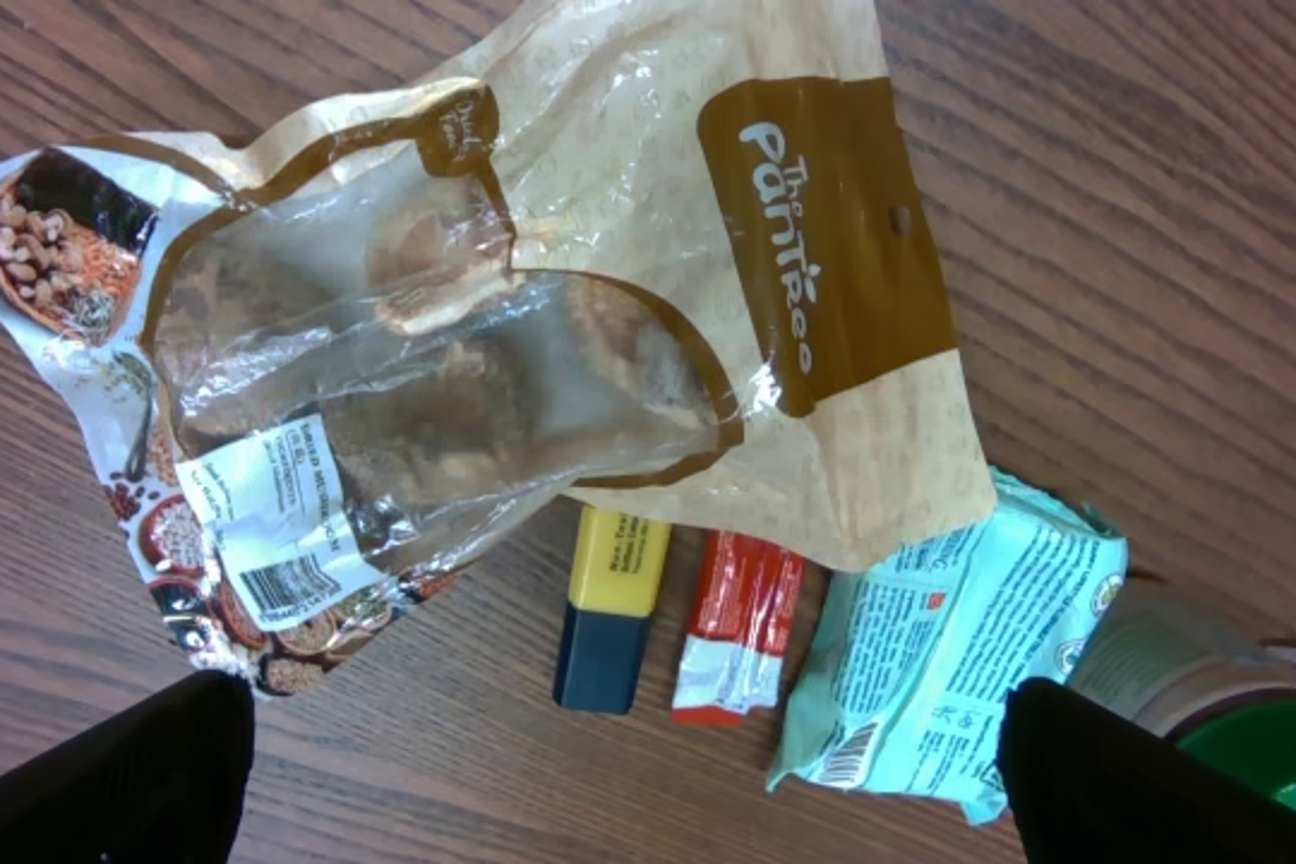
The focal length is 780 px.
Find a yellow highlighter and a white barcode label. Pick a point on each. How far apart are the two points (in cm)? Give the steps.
Yellow highlighter: pixel (620, 550), depth ≈ 21.3 cm
White barcode label: pixel (843, 766), depth ≈ 23.5 cm
Gap in the image plane ≈ 9.6 cm
Depth gap = 23.5 - 21.3 = 2.2 cm
Distance = sqrt(gap in the image plane^2 + depth gap^2) = sqrt(9.6^2 + 2.2^2) = 9.8 cm
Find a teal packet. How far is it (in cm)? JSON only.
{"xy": [966, 620], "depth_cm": 21.3}
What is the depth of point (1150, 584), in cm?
24.2
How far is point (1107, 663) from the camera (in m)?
0.209
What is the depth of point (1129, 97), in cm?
19.6
